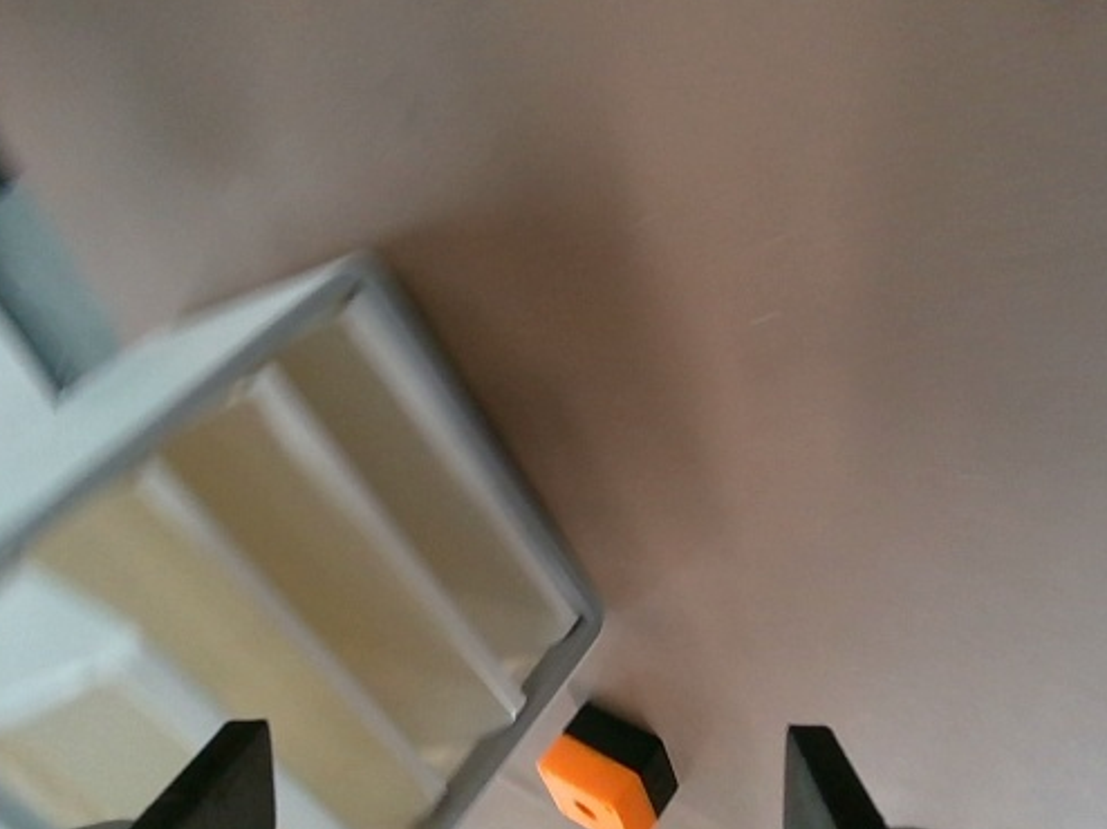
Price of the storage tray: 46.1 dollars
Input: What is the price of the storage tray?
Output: The storage tray costs 46.1 dollars.
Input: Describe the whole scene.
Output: A grey and white tray with slanted compartments sits at the left on a plain brownish surface. A small orange and black block lies near its lower corner, and two dark gripper fingers reach in from the bottom edge.
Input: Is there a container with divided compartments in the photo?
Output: Yes, there is.
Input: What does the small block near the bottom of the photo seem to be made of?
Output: It seems to be made of plastic.
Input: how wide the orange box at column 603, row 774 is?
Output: ~9.8 centimeters
